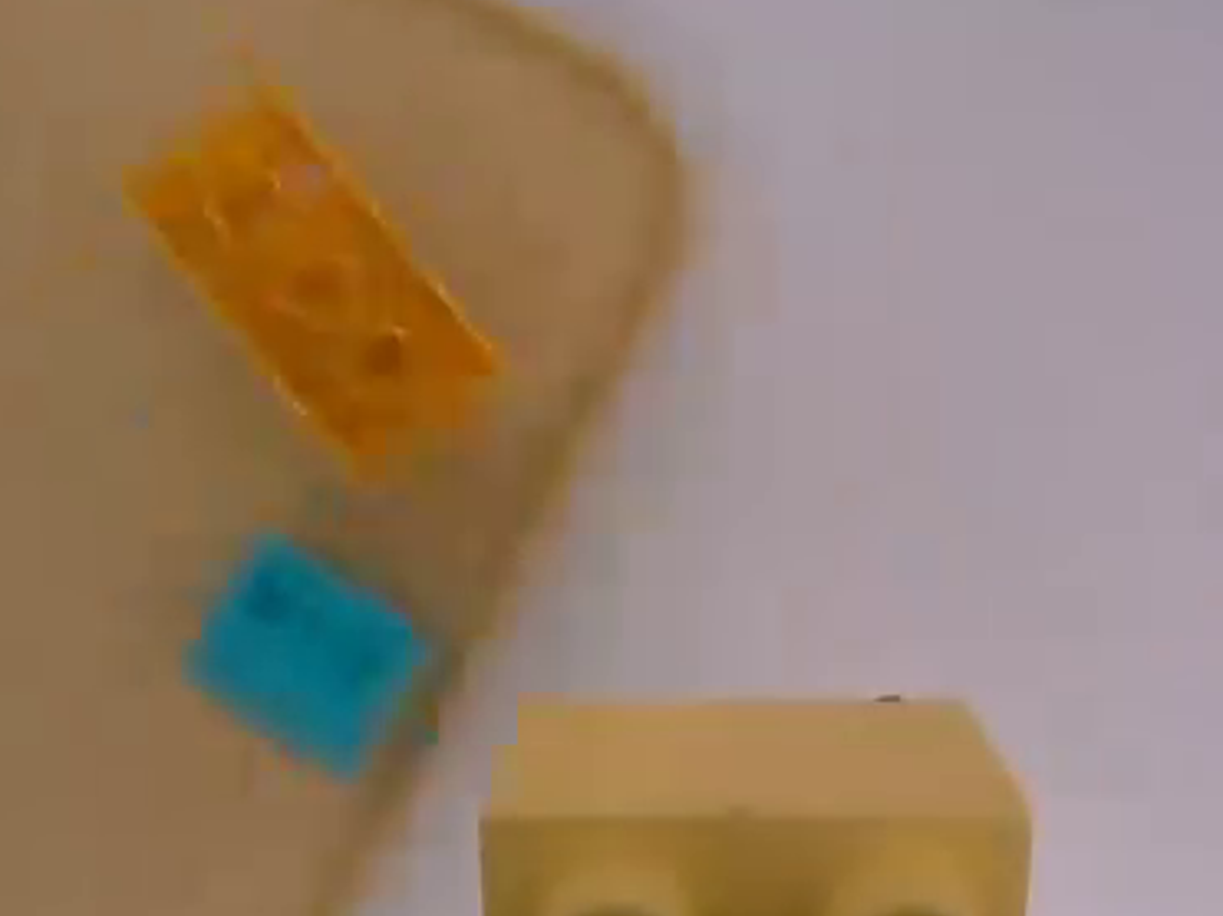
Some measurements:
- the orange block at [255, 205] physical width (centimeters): 3.1
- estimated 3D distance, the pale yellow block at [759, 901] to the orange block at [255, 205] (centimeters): 17.5
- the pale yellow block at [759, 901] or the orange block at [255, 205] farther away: orange block
